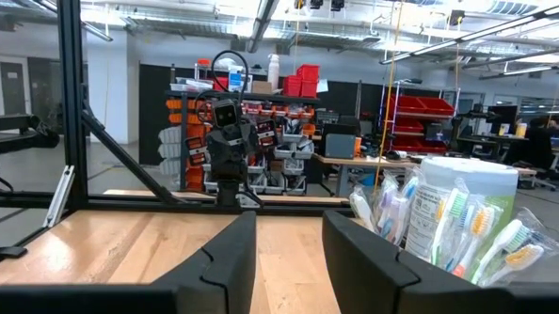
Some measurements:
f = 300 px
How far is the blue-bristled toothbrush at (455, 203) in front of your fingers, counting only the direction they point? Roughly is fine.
approx. 9 in
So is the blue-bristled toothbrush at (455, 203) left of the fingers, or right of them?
right
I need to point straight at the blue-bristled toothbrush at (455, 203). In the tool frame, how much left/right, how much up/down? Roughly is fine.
right by 9 in / down by 4 in
